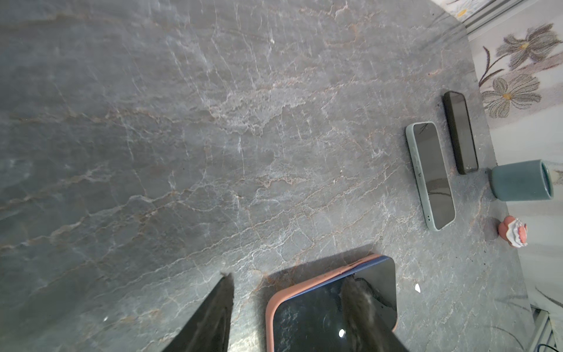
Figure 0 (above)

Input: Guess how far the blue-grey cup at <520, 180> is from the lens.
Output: 393 mm
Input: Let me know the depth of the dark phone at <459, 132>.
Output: 367 mm
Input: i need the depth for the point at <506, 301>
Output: 386 mm
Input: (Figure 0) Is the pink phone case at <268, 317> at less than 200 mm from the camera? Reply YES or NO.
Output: YES
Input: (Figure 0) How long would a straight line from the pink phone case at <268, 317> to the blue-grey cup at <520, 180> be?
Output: 548 mm
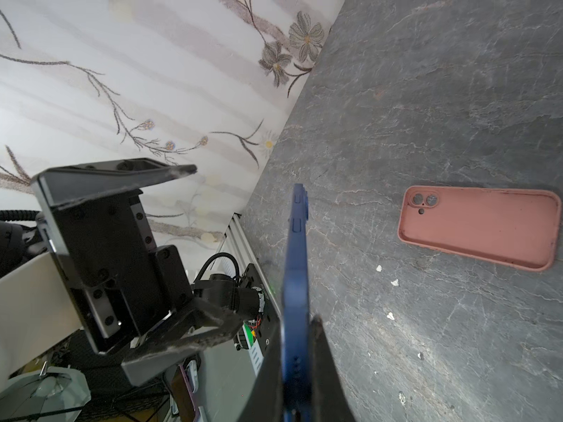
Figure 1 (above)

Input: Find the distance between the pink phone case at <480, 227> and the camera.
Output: 254 mm
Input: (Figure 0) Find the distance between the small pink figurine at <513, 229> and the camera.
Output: 385 mm
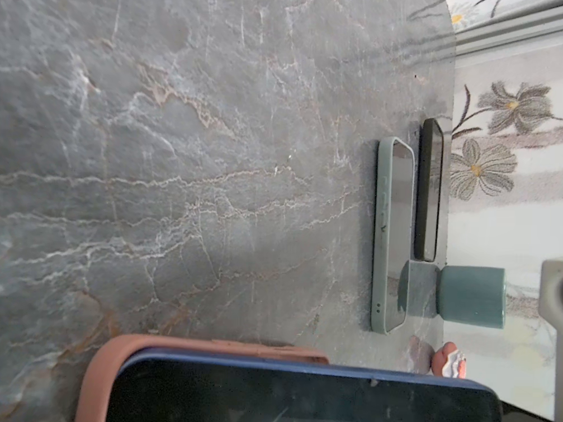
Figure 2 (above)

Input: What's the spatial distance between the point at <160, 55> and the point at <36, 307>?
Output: 82 mm
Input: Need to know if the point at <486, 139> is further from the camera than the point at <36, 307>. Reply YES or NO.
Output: YES
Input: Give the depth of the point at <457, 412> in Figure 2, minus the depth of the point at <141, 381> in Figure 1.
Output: -27 mm
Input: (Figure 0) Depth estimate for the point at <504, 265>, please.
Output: 407 mm
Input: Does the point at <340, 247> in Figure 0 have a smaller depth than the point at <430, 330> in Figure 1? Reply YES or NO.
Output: YES
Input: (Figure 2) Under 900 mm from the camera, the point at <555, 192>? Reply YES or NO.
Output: YES
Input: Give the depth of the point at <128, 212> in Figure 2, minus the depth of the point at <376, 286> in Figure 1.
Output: -232 mm
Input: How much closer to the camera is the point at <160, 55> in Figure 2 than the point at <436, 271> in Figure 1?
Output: 160 mm
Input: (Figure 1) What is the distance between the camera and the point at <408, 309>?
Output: 298 mm
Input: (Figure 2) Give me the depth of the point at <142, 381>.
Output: 97 mm
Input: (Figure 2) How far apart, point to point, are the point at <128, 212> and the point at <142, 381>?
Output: 46 mm
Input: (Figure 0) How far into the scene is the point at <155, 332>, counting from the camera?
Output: 120 mm
